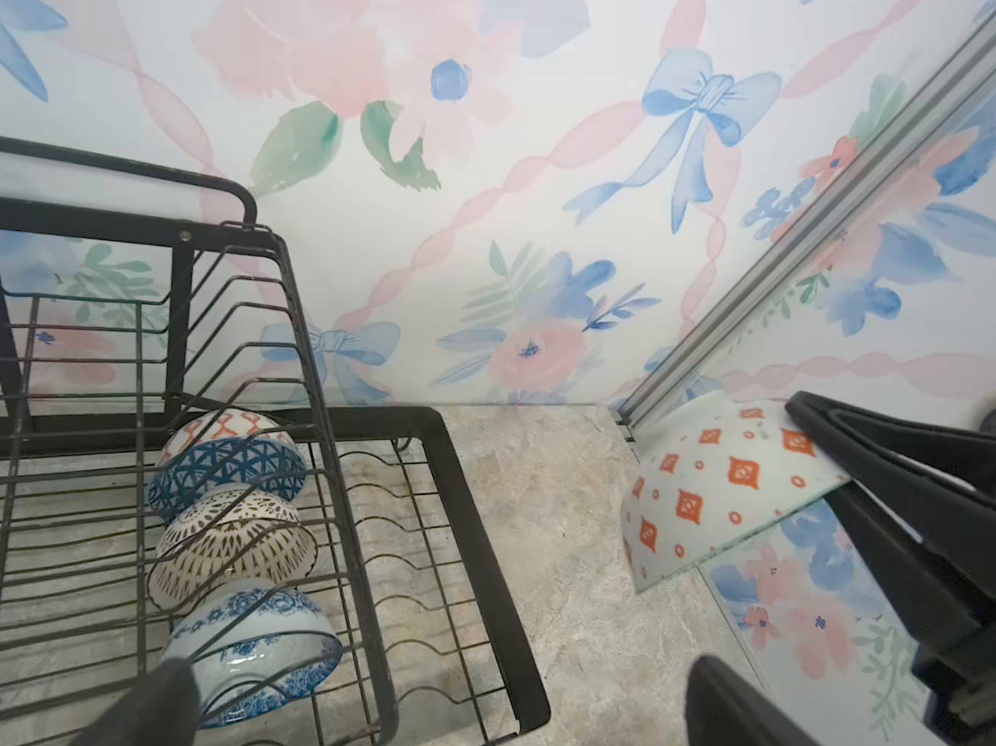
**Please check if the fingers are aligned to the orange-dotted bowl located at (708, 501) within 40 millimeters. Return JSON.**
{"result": false}

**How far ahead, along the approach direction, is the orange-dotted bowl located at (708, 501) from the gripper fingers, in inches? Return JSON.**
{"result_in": 3.5}

